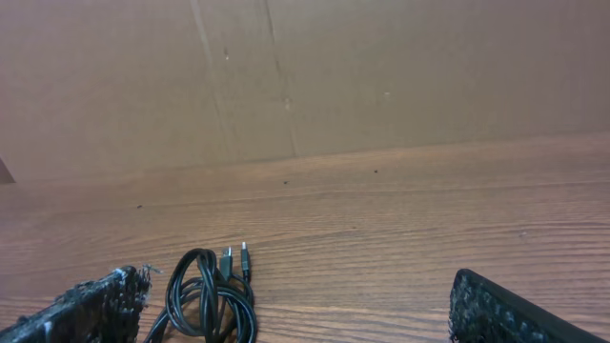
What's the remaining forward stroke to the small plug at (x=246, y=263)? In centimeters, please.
21.2 cm
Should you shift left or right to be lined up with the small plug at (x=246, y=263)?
Left
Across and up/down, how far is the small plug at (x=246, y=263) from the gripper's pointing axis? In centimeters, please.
Left by 6.7 cm / down by 17.8 cm
